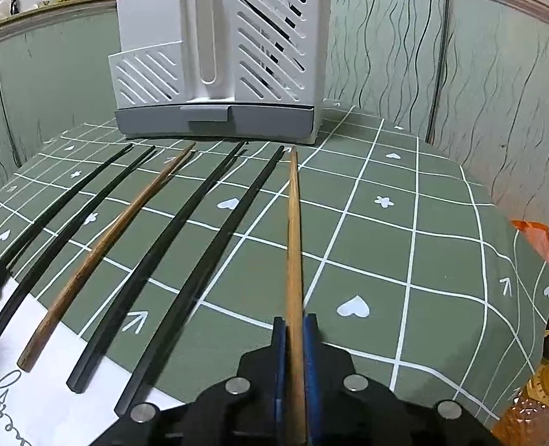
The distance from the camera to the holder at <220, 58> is 0.26 meters.
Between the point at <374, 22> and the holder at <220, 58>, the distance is 0.44 meters.
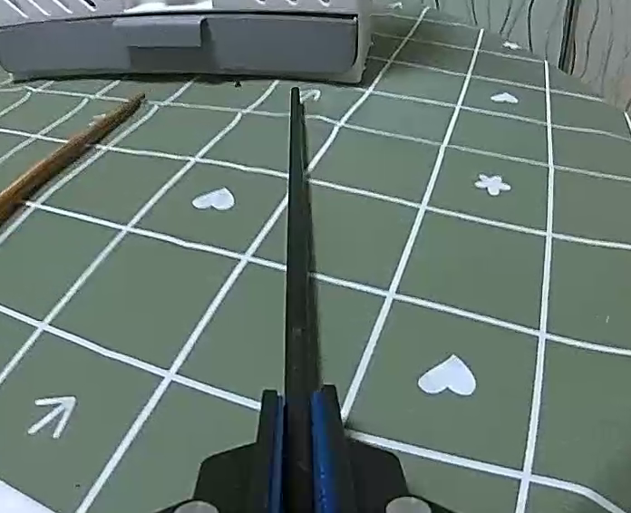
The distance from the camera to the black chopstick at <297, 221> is 0.19 meters.
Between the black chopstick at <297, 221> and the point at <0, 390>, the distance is 0.11 meters.
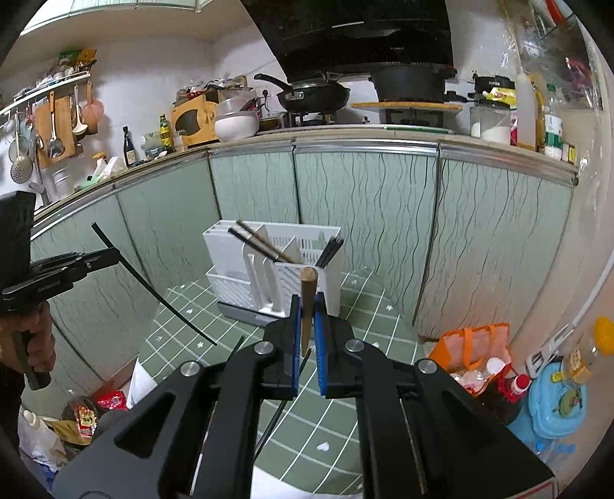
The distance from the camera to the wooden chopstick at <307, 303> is 0.11 meters.
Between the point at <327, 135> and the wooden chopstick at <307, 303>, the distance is 0.65 meters.
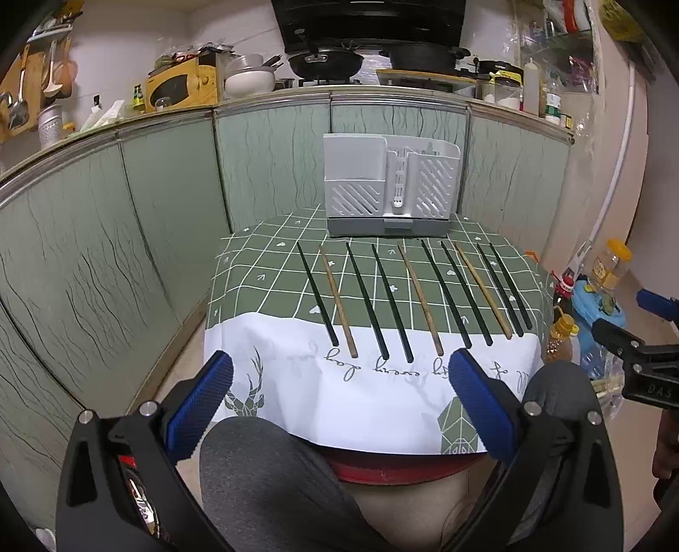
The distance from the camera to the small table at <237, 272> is 0.39 meters.
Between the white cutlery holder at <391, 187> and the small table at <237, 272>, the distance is 0.30 meters.
